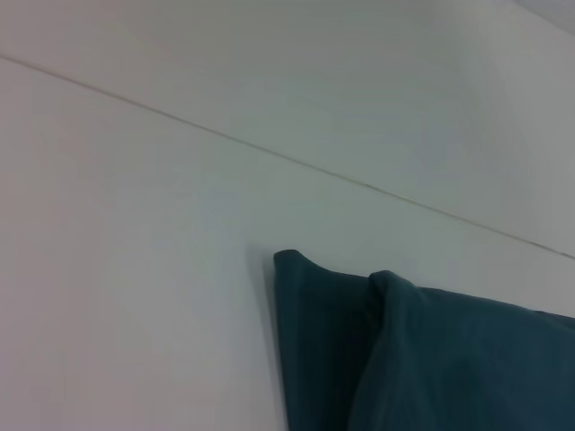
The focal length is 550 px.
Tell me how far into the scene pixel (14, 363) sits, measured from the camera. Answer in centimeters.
18.8
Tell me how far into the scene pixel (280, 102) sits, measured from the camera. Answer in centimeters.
37.4
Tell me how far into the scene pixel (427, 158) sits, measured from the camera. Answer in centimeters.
41.8
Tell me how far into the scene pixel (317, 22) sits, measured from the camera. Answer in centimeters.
48.5
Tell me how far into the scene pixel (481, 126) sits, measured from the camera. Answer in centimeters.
50.4
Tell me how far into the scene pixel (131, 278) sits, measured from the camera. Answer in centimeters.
23.1
